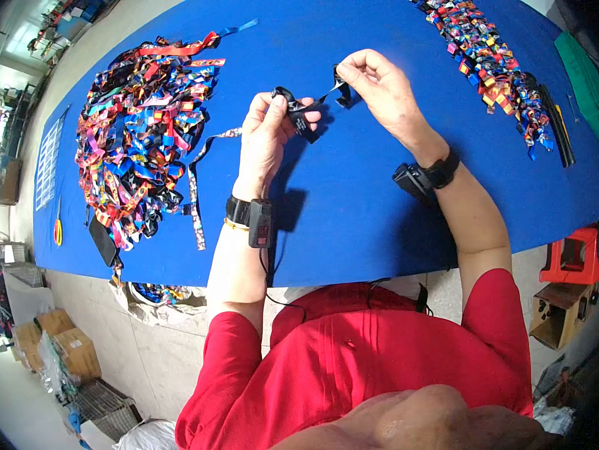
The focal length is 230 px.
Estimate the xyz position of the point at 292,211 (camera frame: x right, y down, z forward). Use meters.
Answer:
(-0.012, -0.023, 0.395)

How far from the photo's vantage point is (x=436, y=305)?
3.305 ft

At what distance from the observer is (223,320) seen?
1.015 feet

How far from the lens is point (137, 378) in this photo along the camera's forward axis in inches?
53.68

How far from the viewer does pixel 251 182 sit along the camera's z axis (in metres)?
0.315

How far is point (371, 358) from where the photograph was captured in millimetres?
228

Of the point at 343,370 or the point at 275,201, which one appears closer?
the point at 343,370

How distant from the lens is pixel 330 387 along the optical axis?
0.656 ft

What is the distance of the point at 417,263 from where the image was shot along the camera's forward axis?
1.232 feet

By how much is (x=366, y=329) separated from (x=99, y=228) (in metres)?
0.699

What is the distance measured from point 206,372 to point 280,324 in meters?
0.258

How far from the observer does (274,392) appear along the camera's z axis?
20.3 centimetres

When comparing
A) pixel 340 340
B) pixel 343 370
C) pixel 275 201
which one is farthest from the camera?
pixel 275 201

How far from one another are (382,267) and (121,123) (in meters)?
0.626

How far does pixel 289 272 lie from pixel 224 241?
0.421 ft

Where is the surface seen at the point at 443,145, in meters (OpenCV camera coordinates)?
(0.185, -0.099, 0.239)

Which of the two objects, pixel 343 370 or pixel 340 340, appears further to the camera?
pixel 340 340

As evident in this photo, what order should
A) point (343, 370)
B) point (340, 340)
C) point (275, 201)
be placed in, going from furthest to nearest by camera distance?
point (275, 201) > point (340, 340) > point (343, 370)

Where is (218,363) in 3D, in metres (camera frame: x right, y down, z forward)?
(-0.099, 0.177, 0.241)

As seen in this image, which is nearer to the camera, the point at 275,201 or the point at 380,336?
the point at 380,336

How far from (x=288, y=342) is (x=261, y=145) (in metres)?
0.262

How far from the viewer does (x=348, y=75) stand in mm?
240

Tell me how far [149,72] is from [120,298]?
101.4cm
